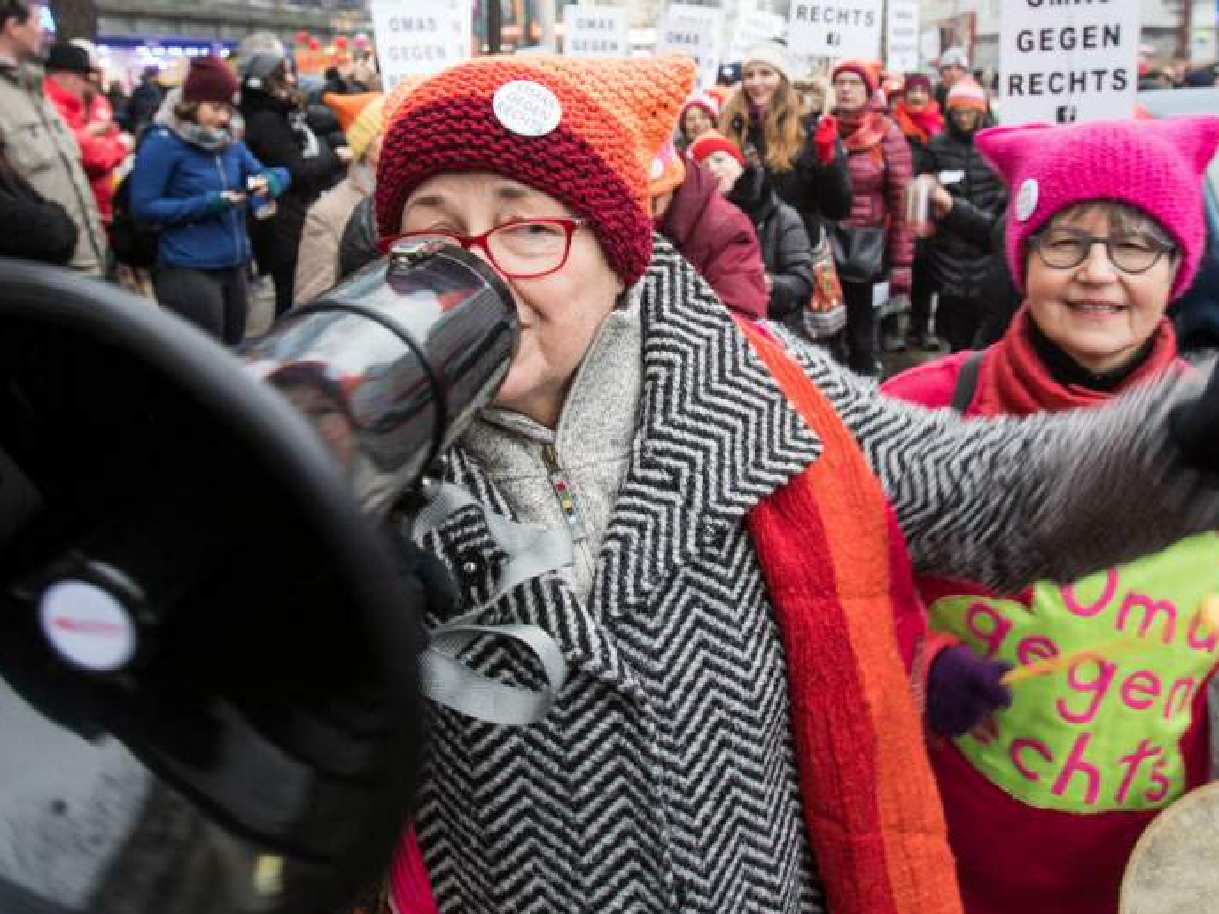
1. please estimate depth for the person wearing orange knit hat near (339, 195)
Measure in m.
4.83 m
